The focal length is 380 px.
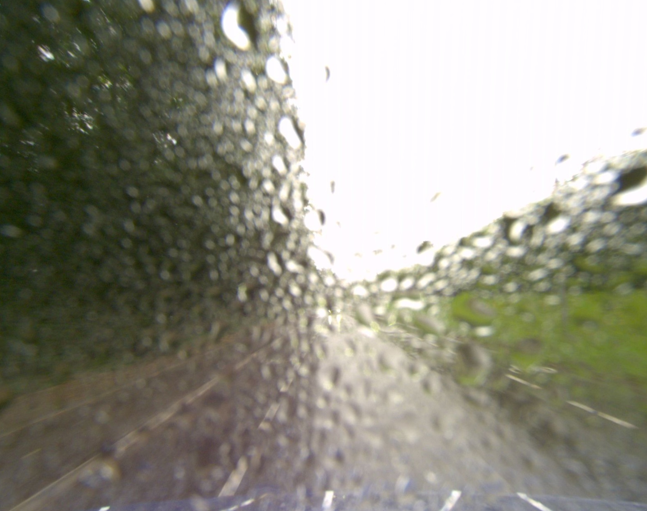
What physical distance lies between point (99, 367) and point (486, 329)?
12015 millimetres

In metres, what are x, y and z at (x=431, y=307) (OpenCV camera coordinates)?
(7.19, 3.49, 24.45)

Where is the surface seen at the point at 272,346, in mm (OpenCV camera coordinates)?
(-1907, 3449, 13810)

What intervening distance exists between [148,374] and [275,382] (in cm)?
306

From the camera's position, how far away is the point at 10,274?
225 inches

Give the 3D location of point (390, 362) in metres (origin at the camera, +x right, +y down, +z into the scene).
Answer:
(1.79, 2.87, 9.69)

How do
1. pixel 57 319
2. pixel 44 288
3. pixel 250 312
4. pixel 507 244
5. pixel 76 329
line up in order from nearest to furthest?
pixel 44 288 → pixel 57 319 → pixel 76 329 → pixel 507 244 → pixel 250 312

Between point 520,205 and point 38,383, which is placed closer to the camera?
point 38,383

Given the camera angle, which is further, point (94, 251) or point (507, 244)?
point (507, 244)

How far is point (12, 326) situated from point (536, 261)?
52.0 feet

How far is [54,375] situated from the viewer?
6798 millimetres

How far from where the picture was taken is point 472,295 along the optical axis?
74.9 ft

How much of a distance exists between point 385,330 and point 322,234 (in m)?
7.46

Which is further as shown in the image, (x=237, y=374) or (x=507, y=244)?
(x=507, y=244)

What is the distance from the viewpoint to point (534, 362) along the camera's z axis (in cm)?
853

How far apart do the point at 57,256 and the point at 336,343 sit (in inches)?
405

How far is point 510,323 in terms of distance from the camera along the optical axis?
1233cm

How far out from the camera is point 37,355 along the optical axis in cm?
580

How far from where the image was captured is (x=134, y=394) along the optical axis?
6.66 m

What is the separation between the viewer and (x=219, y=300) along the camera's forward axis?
1603 cm

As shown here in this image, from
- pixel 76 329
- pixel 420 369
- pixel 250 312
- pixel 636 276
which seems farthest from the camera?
pixel 250 312

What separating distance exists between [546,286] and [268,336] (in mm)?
11905

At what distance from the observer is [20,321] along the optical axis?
6.12 metres
